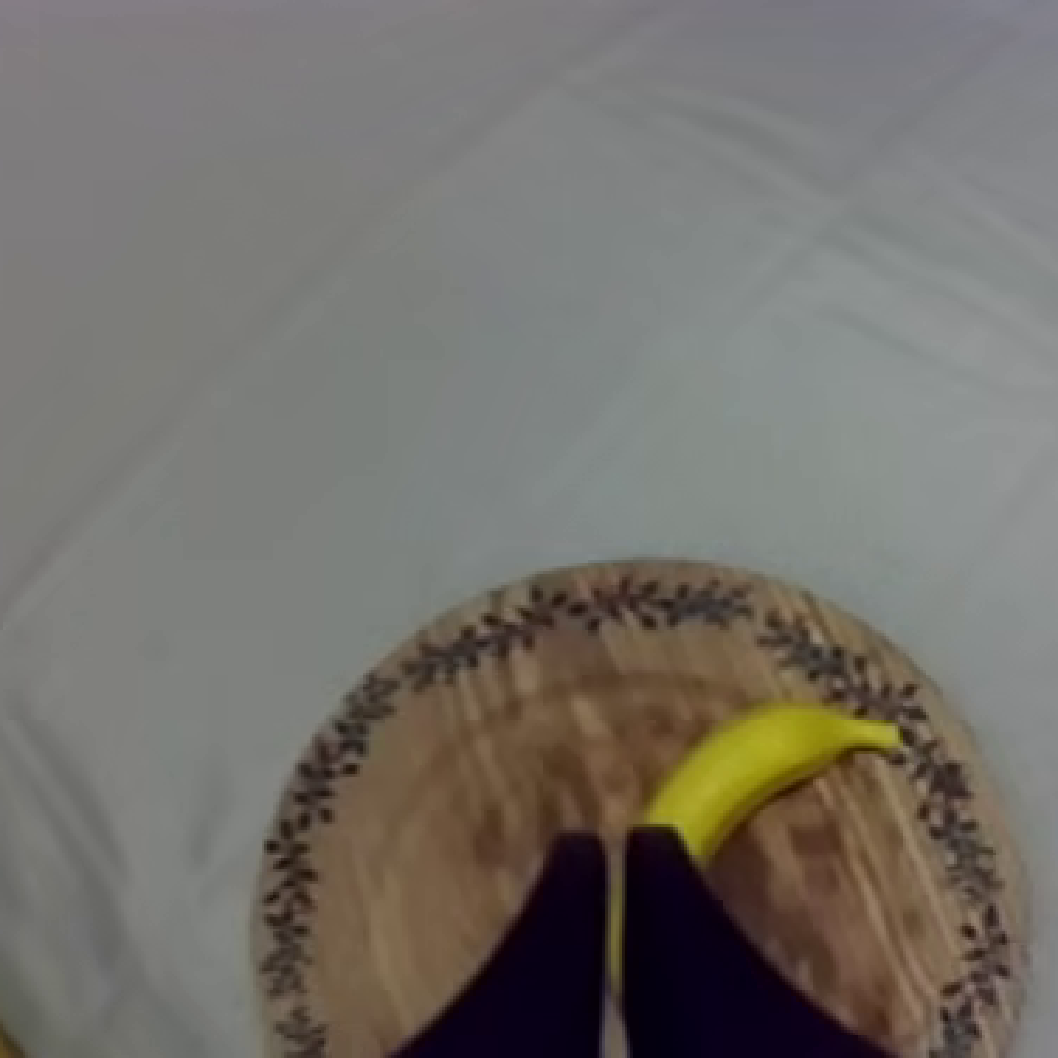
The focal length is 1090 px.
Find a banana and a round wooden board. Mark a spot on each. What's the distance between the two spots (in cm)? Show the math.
Banana: at (780, 741), depth ≈ 45.6 cm
Round wooden board: at (505, 741), depth ≈ 49.0 cm
Difference in the image plane ≈ 12.0 cm
Depth difference = 49.0 - 45.6 = 3.4 cm
Total distance = √(difference in the image plane² + depth difference²) = √(12.0² + 3.4²) = 12.5 cm
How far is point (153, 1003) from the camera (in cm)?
46.8
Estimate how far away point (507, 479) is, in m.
0.554
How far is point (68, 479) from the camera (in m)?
0.545
